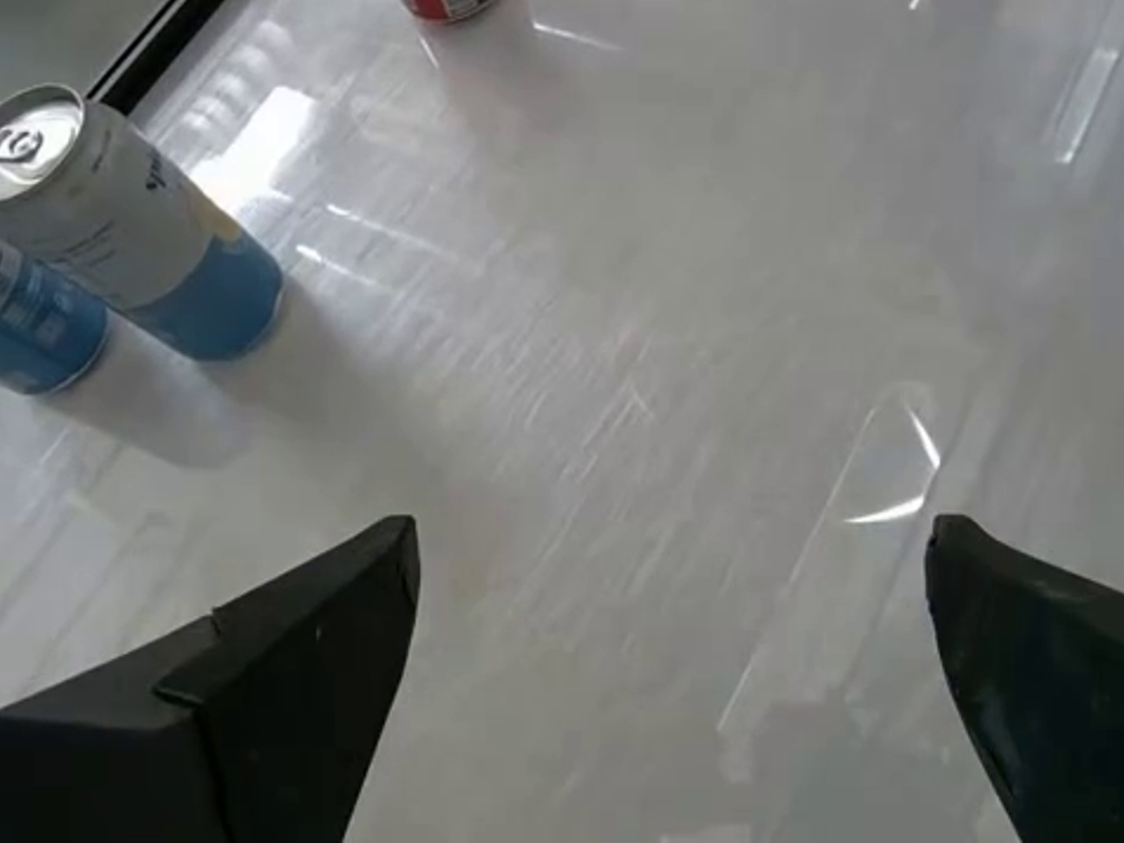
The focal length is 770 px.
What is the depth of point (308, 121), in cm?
43.0
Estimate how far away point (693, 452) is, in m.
0.305
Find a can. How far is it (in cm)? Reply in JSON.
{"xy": [72, 185], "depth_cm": 27.4}
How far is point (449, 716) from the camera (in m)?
0.288
